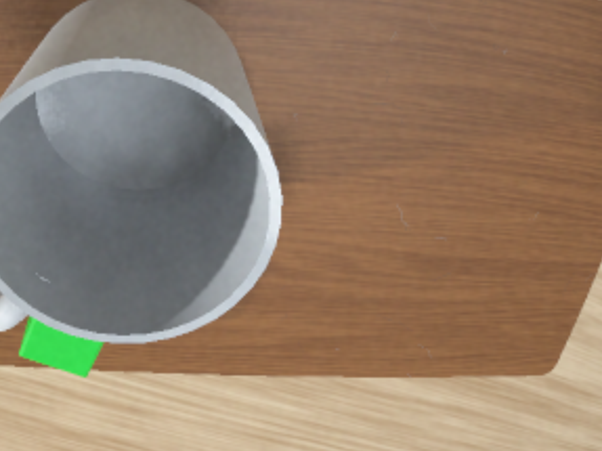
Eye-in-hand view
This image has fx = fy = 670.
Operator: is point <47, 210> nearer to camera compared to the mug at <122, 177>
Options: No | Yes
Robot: Yes
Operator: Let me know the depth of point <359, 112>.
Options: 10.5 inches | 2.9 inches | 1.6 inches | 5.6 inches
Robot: 10.5 inches
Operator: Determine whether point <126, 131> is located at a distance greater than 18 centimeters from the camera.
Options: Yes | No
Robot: Yes
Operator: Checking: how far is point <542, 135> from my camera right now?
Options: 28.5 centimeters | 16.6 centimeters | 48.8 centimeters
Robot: 28.5 centimeters
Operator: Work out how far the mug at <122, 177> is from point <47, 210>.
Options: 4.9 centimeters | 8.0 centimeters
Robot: 4.9 centimeters
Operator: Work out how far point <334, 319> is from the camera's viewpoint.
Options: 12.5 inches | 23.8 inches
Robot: 12.5 inches
